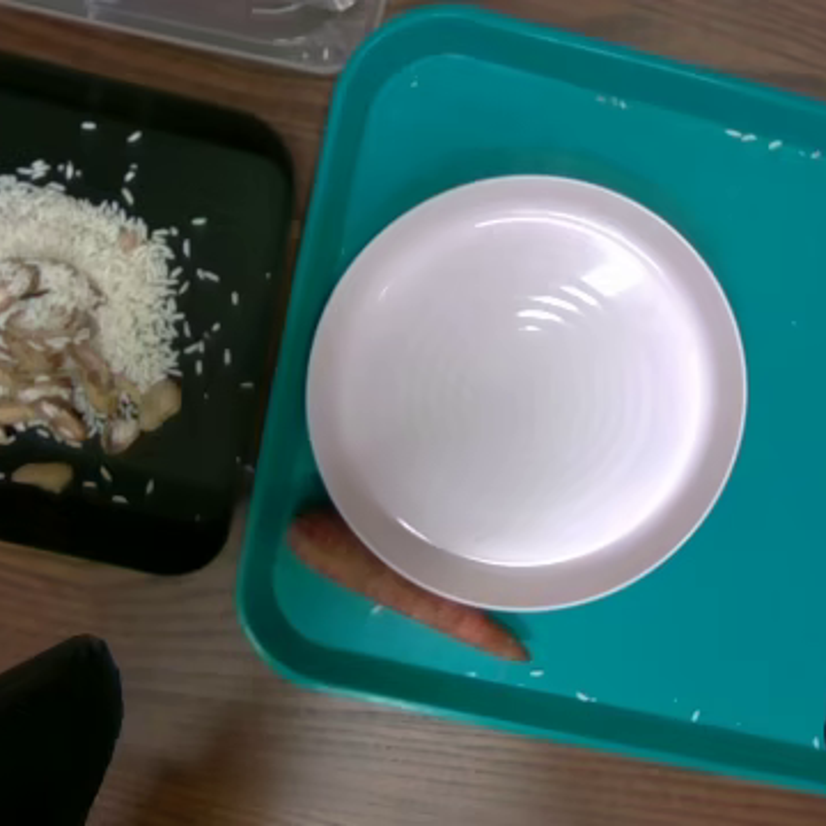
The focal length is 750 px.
Prompt: In the camera image, if the gripper moves a little to the right, is it moving away from or toward the carrot?
Response: Away from

Prompt: Turn this photo upside down. Is the carrot then to the left or right of the gripper?
Response: Right

